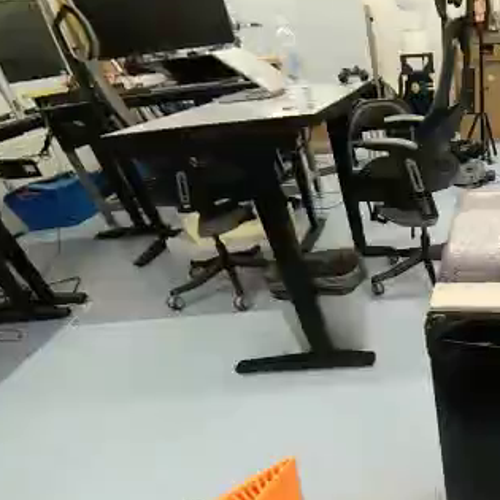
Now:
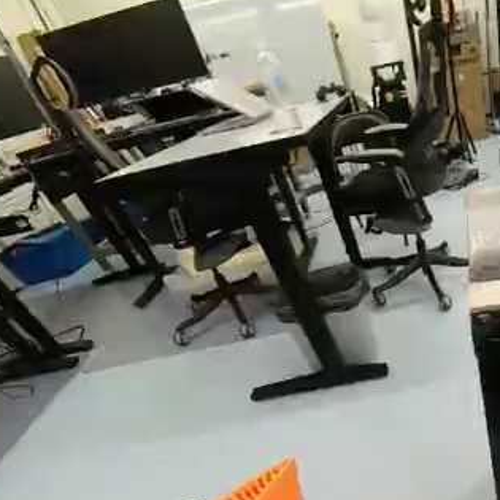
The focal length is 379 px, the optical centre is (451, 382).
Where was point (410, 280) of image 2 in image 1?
[410, 272]
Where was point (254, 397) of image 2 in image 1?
[239, 370]
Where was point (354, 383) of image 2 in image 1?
[341, 368]
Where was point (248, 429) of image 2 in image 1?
[230, 402]
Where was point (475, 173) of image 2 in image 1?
[491, 175]
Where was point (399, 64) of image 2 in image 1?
[429, 56]
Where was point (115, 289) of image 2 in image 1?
[117, 245]
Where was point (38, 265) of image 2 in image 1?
[42, 212]
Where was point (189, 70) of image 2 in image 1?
[217, 36]
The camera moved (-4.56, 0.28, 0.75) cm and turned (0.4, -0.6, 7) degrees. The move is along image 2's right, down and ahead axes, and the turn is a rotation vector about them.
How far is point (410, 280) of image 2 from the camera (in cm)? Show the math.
Match in image 1: (410, 272)
Lens distortion: small
With the camera's turn undone = (410, 272) rotated by (-0.4, 0.6, -7) degrees = (401, 281)
Parallax in x = 401 − 410 = -9 px, too small to triangulate
Estimated depth ≈ 221.0 cm
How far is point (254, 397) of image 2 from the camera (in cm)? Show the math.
Match in image 1: (239, 370)
Lens distortion: small
With the camera's turn undone = (239, 370) rotated by (-0.4, 0.6, -7) degrees = (244, 398)
Parallax in x = 244 − 254 = -10 px
Pixels from centre = 244 − 451 = -207 px
Depth = (focal length × move right − pixels from centre × move ahead) ÷ parallax = (379 × (-4.56) − (-207) × 0.75) ÷ (-10) = (-1728.24 − (-155.25)) ÷ (-10) = -1572.99 ÷ (-10) = 157.3 cm
